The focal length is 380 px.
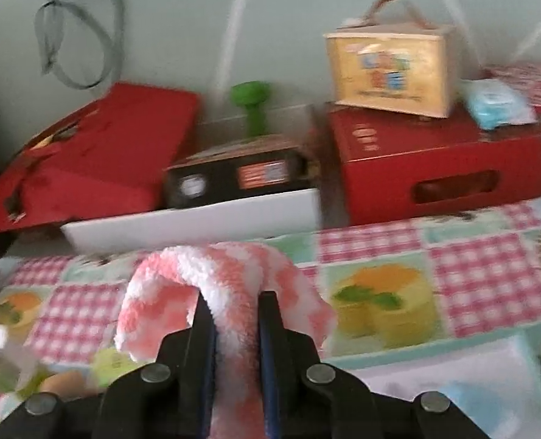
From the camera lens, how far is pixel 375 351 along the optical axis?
0.320 m

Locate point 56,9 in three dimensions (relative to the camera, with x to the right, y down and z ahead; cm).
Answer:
(-44.6, -44.9, 60.8)

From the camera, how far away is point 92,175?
1.653 ft

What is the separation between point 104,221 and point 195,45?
1.265 ft

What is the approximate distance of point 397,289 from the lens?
0.368m

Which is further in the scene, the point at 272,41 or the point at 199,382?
the point at 272,41

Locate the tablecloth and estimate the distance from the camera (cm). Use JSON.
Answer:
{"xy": [468, 261], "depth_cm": 36.9}

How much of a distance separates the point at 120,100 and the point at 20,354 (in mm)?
511

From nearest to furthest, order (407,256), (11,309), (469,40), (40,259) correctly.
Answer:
1. (407,256)
2. (11,309)
3. (40,259)
4. (469,40)

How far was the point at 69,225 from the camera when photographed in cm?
55.3

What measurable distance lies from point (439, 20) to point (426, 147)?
0.312m

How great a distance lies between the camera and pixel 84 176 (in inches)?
19.83

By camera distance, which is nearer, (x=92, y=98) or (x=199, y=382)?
(x=199, y=382)

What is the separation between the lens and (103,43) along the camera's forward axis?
2.164ft

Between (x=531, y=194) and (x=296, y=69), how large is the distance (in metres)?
0.483

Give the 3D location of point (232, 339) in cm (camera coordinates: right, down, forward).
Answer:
(-1.0, 3.3, 10.0)

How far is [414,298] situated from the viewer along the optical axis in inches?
13.91

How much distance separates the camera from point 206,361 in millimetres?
81
